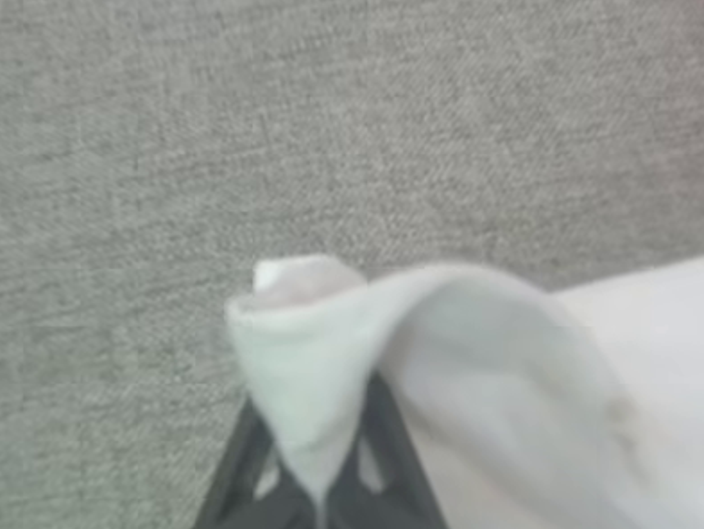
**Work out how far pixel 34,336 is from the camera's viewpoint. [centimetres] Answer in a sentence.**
It's about 12.3 centimetres away.

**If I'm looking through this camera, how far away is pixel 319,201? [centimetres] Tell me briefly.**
About 13.1 centimetres from the camera.

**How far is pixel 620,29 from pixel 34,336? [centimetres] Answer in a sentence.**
They're about 10.3 centimetres apart.

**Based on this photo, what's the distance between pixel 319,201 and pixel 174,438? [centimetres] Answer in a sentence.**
It's about 4.1 centimetres.

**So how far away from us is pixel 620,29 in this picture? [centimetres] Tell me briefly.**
Roughly 14.4 centimetres from the viewpoint.

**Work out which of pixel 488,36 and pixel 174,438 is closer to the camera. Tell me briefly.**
Closer: pixel 174,438

